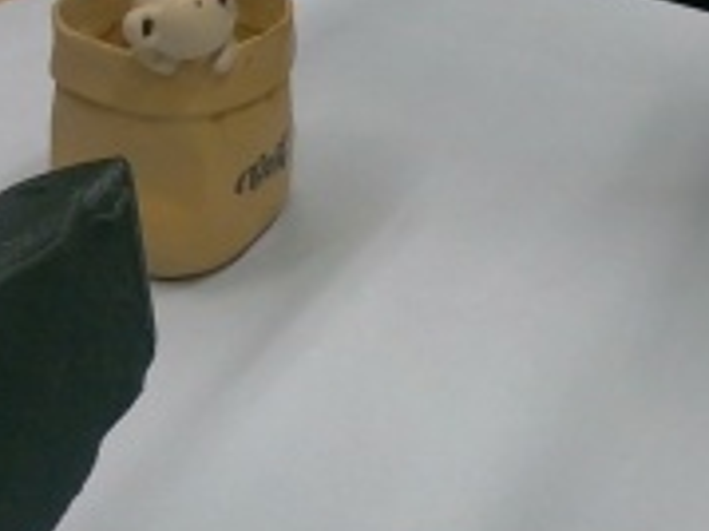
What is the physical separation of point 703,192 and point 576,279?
0.309 feet

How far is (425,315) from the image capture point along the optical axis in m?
0.287

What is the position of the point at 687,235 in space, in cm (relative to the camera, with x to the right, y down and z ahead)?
(13.4, -1.2, 33.1)

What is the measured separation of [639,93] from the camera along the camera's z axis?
429mm

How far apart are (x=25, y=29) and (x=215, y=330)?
0.236 m

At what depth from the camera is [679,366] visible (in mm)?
273

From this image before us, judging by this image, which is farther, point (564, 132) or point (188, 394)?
point (564, 132)

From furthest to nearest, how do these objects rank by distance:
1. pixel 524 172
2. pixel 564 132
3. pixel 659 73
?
1. pixel 659 73
2. pixel 564 132
3. pixel 524 172

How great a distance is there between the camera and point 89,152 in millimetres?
271

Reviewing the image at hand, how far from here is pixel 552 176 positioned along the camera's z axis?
36.0 cm

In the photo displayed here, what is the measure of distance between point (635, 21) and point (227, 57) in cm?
34.4

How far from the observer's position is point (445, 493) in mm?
232

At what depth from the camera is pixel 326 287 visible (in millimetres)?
295

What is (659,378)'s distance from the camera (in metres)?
0.268

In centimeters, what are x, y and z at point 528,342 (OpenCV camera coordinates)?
(5.8, 2.5, 27.9)

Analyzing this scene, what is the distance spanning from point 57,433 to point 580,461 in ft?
0.635

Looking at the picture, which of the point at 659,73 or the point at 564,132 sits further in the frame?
the point at 659,73

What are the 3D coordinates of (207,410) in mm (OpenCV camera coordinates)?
(-40, 40, 251)

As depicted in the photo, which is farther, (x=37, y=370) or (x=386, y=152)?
(x=386, y=152)

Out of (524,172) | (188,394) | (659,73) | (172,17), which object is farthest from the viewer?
(659,73)

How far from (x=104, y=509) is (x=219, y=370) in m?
0.053

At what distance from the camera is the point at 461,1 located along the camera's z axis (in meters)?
0.511

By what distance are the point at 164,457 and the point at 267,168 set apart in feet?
0.332
